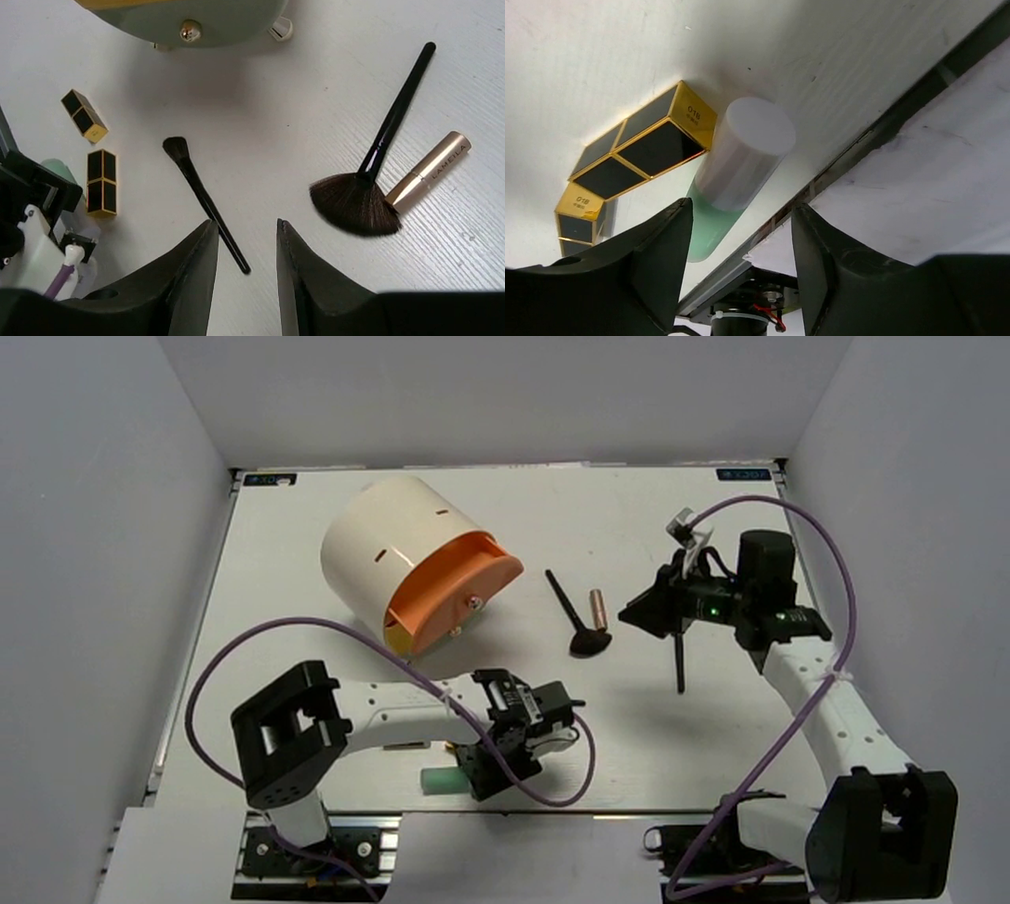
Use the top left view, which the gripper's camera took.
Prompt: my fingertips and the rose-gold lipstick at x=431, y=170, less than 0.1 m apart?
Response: nope

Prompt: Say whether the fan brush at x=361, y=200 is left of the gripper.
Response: nope

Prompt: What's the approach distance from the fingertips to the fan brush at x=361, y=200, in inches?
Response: about 4.1 in

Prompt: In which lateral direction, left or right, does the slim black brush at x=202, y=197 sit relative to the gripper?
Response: left

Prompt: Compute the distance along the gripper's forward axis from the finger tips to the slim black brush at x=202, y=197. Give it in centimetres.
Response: about 14.4 cm

